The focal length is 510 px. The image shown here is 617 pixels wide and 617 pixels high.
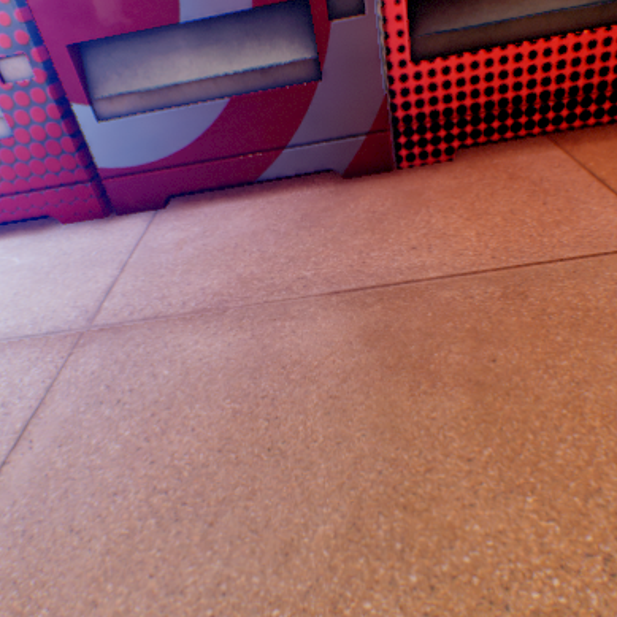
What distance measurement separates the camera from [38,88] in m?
1.72

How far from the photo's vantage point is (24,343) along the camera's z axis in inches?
55.0

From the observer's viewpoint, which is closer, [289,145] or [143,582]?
[143,582]

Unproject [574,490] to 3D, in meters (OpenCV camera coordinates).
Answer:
(0.40, 0.27, 0.79)

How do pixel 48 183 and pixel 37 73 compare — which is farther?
pixel 48 183

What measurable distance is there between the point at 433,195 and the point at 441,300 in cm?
58

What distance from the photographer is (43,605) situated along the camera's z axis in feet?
2.66

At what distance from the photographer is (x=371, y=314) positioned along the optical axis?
3.99ft

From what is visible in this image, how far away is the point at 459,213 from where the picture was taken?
1.53m

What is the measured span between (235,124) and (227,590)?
58.1 inches

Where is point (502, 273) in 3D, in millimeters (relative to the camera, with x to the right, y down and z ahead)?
(480, -91, 1248)

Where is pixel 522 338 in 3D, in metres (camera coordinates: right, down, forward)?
(0.45, 0.06, 1.06)

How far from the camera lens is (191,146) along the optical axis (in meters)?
1.83

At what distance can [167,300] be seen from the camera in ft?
4.71

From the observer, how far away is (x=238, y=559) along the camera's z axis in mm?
808

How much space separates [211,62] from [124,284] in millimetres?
816

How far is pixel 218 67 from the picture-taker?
1.69m

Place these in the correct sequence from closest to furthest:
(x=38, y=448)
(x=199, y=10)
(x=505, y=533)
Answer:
1. (x=505, y=533)
2. (x=38, y=448)
3. (x=199, y=10)

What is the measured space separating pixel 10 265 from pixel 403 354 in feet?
4.88

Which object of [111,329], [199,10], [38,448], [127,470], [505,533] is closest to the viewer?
[505,533]

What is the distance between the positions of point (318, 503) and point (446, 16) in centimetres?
154

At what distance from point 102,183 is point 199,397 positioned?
1273 mm

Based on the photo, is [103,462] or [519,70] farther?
[519,70]
